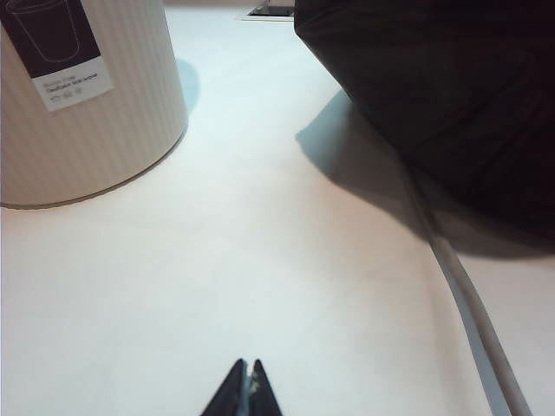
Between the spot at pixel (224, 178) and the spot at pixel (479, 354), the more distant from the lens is the spot at pixel (224, 178).
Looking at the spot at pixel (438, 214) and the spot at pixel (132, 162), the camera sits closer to the spot at pixel (438, 214).
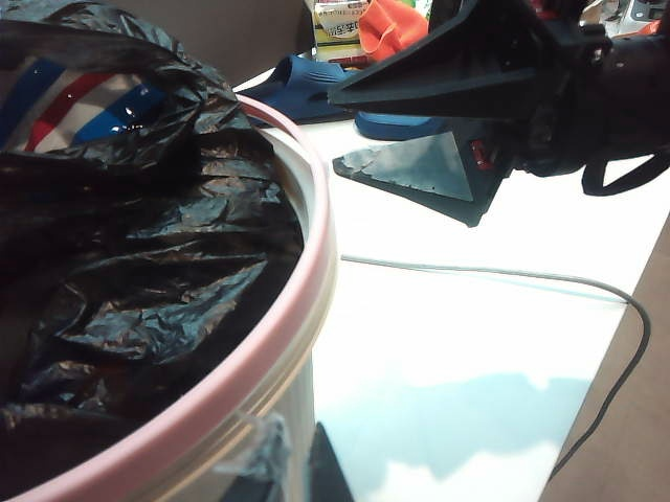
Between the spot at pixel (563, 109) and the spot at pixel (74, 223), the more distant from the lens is the spot at pixel (563, 109).
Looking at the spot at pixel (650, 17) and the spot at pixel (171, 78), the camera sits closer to the spot at pixel (171, 78).
